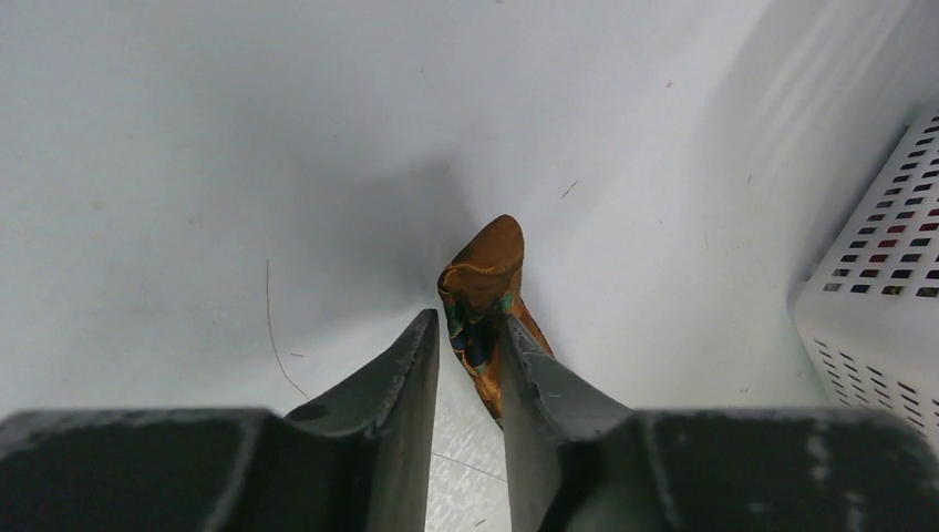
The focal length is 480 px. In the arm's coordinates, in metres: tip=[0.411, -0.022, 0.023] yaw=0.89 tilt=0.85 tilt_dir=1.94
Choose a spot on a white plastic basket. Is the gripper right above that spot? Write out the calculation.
White plastic basket: at (865, 313)
Spot straight below the gripper: (460, 321)
Gap right in the picture: about 0.209 m
Gap up in the picture: about -0.020 m
Picture right, in the arm's axes = (cos(yaw), sin(yaw)) = (cos(0.89), sin(0.89)) = (0.629, 0.777)
Picture up, in the arm's axes = (-sin(yaw), cos(yaw)) = (-0.777, 0.629)
Move = gap right * picture right + gap up * picture up = 0.209 * (0.629, 0.777) + (-0.020) * (-0.777, 0.629) = (0.147, 0.150) m
New position = tip + move = (0.411, -0.022) + (0.147, 0.150) = (0.558, 0.128) m
Distance to move = sqrt(0.147^2 + 0.150^2) = 0.210 m
Lined up (within 0.02 m)? 0.210 >= 0.02, so no
